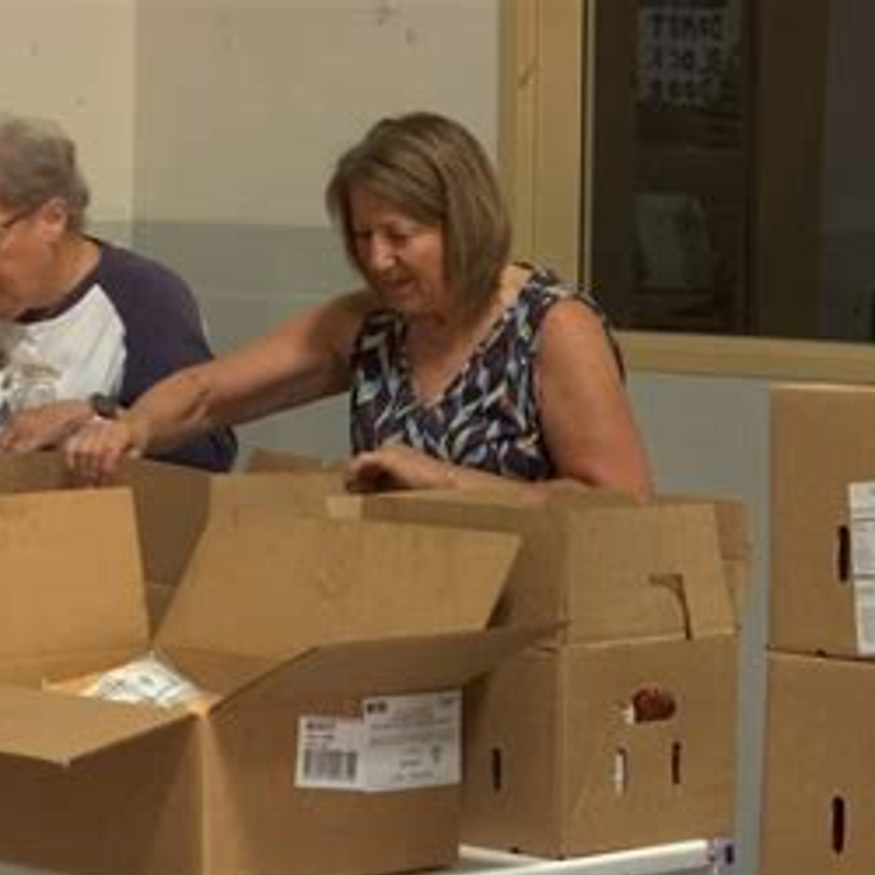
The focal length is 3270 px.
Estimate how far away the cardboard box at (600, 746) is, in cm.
323.0
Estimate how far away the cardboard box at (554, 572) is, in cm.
326.0
